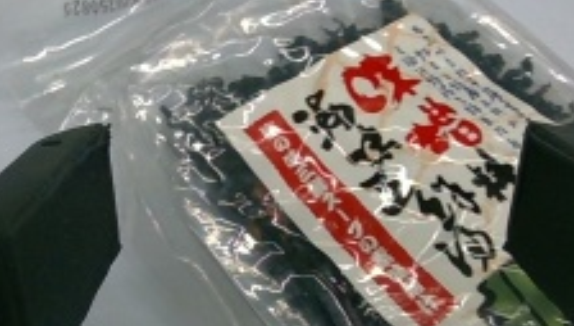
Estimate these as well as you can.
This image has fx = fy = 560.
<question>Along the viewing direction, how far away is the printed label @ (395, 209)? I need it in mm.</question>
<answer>166 mm</answer>
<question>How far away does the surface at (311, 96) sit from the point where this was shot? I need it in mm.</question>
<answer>183 mm</answer>
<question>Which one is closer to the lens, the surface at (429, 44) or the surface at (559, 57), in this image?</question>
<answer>the surface at (429, 44)</answer>
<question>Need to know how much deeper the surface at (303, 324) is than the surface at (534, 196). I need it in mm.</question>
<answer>48 mm</answer>
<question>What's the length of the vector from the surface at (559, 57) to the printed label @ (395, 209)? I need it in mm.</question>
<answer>131 mm</answer>
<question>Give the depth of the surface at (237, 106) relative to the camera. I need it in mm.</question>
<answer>176 mm</answer>
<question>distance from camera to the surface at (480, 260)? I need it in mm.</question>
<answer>159 mm</answer>
